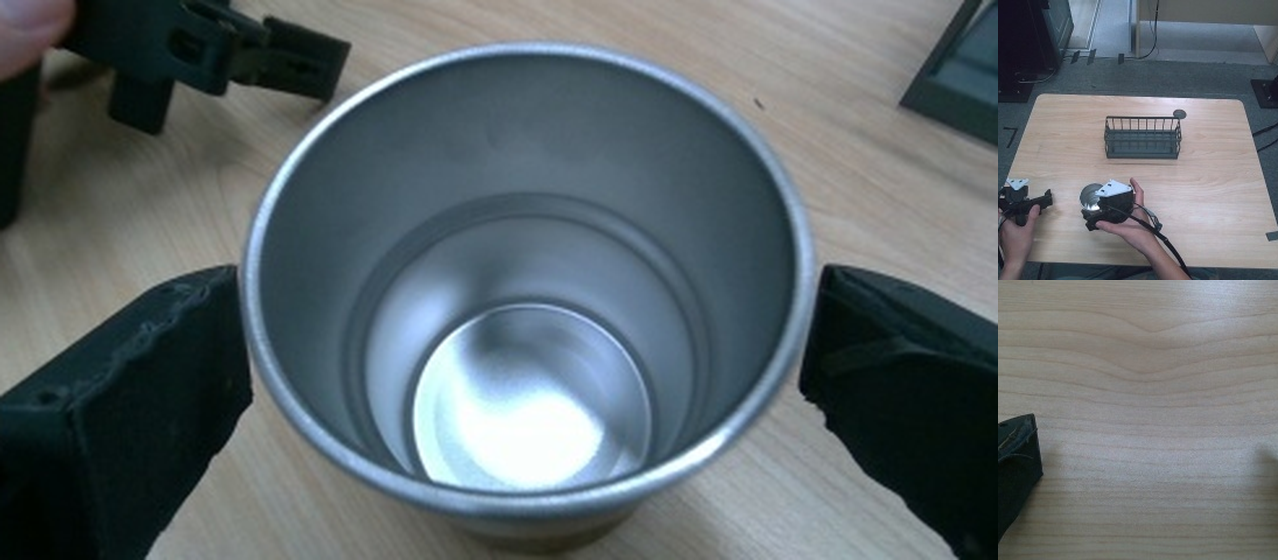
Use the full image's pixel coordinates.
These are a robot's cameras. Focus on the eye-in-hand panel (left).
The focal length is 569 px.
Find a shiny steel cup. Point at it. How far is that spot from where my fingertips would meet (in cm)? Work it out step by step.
Where the fingertips would meet: pixel (520, 280), depth ≈ 11.2 cm
Shiny steel cup: pixel (524, 327), depth ≈ 15.3 cm
Forward = object depth - fingertip depth = 15.3 - 11.2 = 4.1 cm
Right of the fingertips ≈ 0.4 cm
Down from the fingertips ≈ 1.5 cm
Total distance = √(forward² + right² + down²) = √(4.1² + 0.4² + 1.5²) = 4.4 cm
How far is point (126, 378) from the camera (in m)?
0.06
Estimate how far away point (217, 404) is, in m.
0.08
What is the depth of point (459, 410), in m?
0.15
